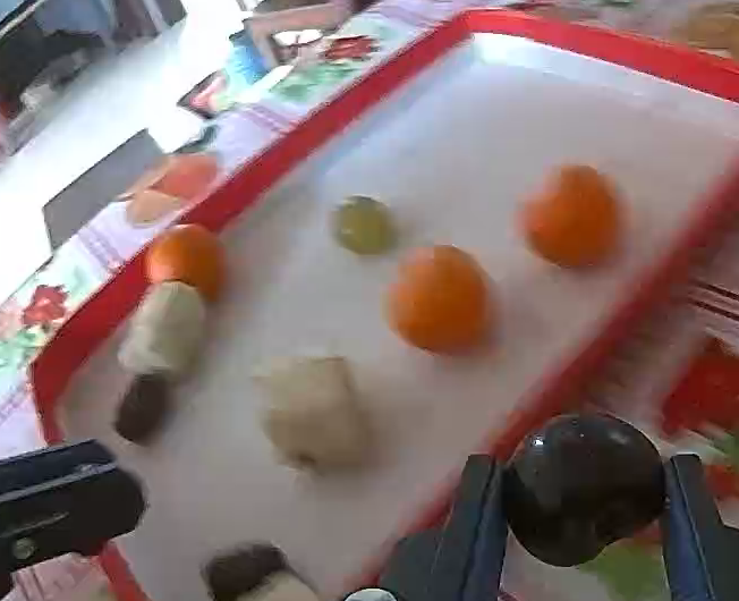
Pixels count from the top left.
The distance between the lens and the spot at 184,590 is 22 cm.
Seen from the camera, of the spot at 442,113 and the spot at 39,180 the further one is the spot at 39,180.
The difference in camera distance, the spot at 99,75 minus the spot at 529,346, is 322 cm.
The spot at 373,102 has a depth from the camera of 36 cm.
